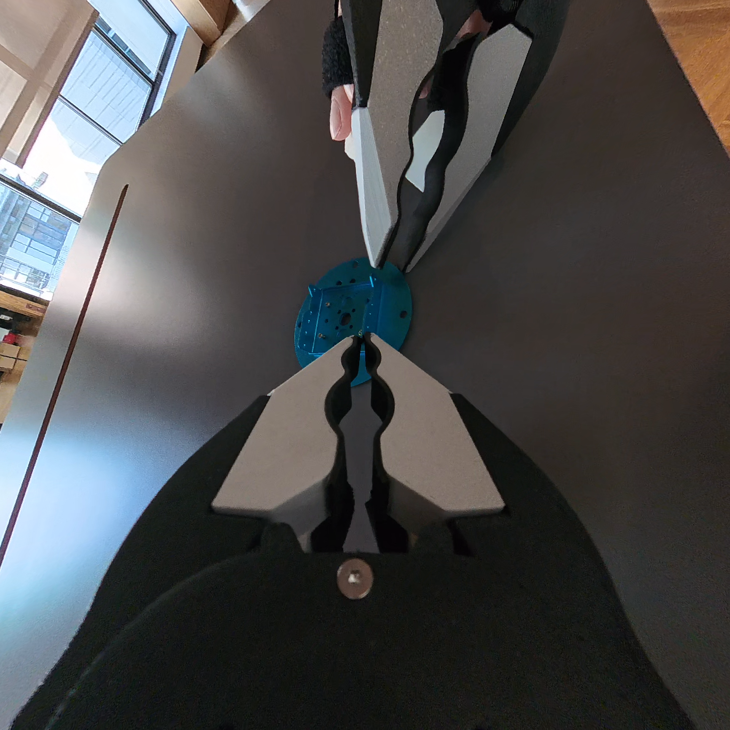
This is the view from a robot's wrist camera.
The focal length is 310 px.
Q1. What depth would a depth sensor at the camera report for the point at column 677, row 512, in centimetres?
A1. 9.2

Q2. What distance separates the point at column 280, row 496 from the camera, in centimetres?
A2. 6.7

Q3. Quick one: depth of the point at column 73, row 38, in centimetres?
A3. 313.5

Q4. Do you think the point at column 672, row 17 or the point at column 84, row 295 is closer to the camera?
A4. point at column 84, row 295

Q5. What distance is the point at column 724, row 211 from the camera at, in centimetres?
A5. 10.8

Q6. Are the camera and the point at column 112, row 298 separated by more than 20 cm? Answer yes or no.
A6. Yes

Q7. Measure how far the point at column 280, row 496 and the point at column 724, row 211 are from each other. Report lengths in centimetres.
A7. 17.2

